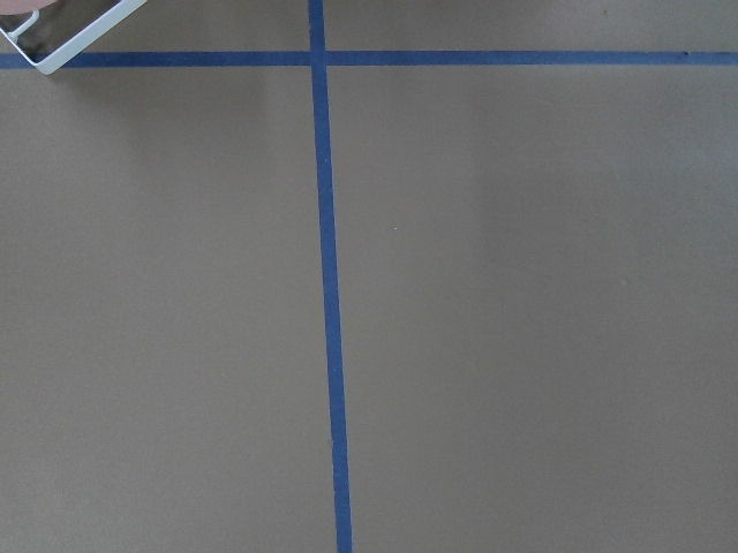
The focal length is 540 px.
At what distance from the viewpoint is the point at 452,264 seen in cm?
36.0

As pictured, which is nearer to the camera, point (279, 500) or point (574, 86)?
point (279, 500)

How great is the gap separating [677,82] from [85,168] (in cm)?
40.7

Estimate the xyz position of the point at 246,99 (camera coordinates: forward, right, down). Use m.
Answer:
(0.346, -0.080, -0.116)

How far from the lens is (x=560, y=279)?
369 millimetres

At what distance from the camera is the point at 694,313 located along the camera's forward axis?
381 millimetres

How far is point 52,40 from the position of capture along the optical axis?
1.084 ft

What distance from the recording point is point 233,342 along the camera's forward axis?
0.342 meters

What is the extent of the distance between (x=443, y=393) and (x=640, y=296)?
156mm

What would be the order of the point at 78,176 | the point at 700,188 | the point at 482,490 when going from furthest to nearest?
the point at 700,188
the point at 482,490
the point at 78,176

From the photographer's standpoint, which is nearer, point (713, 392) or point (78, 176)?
point (78, 176)

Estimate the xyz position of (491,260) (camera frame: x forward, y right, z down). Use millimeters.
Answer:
(363, 83, -13)

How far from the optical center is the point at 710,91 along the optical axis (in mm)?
386

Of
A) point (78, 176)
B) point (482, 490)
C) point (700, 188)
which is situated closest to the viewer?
point (78, 176)

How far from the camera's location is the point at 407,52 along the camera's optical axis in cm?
35.9

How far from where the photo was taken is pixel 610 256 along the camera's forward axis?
14.72 inches

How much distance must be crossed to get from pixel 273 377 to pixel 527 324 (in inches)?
6.82

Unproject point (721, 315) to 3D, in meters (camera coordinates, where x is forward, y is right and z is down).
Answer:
(0.383, 0.252, 0.025)

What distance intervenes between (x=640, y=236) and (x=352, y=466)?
0.254m

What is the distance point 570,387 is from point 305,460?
18.6 cm

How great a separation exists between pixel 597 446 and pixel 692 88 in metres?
0.264

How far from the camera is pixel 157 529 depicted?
33.4 cm
